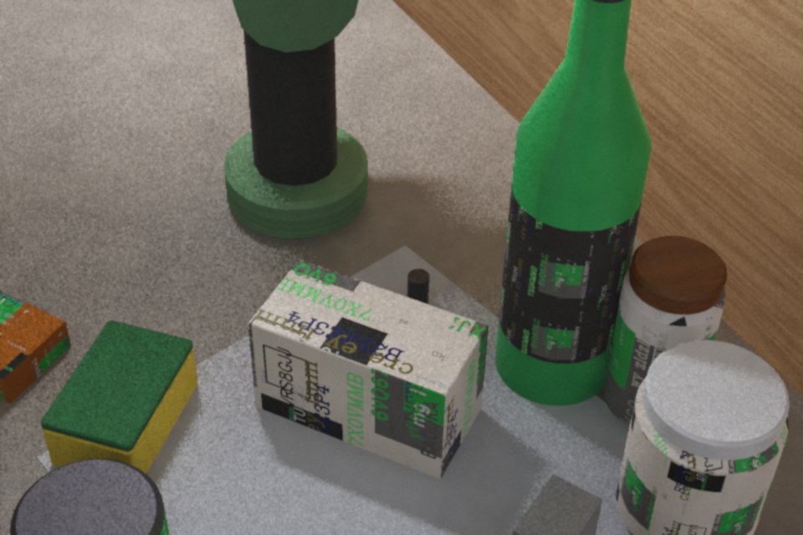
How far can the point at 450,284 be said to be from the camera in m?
0.922

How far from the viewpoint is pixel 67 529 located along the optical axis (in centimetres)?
72.5

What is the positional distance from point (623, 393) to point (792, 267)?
1.179 feet

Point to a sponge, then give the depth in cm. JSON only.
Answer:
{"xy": [121, 397], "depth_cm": 78.8}

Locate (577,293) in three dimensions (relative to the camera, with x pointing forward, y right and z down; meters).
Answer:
(0.773, 0.104, 0.015)

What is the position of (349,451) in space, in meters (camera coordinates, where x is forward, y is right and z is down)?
(0.812, -0.032, 0.114)

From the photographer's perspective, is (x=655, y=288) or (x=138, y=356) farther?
(x=138, y=356)

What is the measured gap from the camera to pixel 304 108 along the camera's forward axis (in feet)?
2.950

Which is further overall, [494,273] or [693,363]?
[494,273]

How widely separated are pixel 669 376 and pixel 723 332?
191 mm

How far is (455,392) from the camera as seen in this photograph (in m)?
0.763

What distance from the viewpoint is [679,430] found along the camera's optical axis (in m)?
0.691

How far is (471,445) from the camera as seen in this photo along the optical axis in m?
0.818

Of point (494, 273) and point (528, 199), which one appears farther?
point (494, 273)

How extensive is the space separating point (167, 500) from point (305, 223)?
242mm

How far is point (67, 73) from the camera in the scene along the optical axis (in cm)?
110.0

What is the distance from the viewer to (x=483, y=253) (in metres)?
0.946

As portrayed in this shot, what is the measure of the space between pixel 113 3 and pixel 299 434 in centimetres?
53.1
